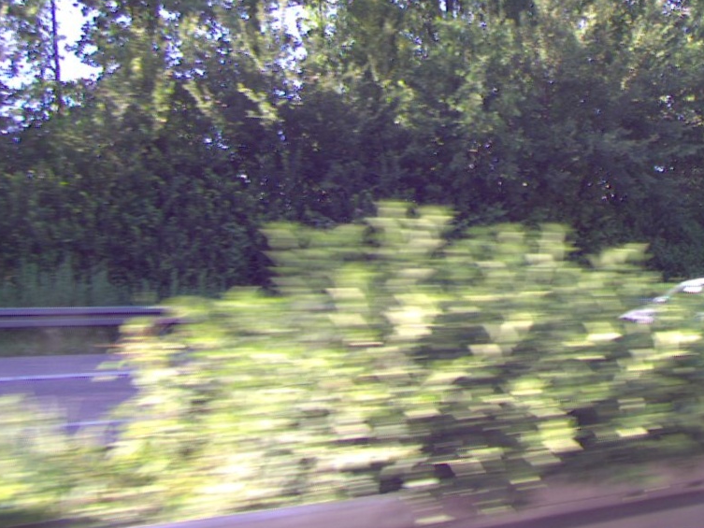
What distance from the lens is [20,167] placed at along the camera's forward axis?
17889mm

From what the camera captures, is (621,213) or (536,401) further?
(621,213)

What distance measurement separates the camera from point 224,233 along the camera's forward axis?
19.6m

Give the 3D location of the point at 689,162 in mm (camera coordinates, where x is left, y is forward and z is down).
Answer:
(-10567, 28470, -3062)

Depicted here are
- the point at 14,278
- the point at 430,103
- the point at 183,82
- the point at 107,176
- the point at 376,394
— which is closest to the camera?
the point at 376,394

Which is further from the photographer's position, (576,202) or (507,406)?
(576,202)

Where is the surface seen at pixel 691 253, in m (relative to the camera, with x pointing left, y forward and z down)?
(-9.91, 26.55, -0.29)

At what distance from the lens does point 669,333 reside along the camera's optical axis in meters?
2.92

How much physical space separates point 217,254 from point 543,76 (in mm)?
10651

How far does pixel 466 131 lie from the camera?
2239cm

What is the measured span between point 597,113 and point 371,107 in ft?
21.8

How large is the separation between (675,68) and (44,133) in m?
16.5

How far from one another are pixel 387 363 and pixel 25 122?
2052cm

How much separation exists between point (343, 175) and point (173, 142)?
12.8 feet

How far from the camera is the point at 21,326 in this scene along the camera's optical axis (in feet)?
52.9

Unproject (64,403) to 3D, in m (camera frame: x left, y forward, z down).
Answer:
(3.15, 10.21, 1.46)

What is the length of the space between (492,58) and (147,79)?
27.2ft

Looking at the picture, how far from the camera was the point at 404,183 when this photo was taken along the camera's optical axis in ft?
72.4

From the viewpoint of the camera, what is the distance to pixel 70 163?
854 inches

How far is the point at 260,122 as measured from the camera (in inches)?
817

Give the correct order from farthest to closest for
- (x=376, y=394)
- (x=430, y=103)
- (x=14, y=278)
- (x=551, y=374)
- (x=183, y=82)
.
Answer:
1. (x=430, y=103)
2. (x=183, y=82)
3. (x=14, y=278)
4. (x=551, y=374)
5. (x=376, y=394)

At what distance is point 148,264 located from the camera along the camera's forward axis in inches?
739
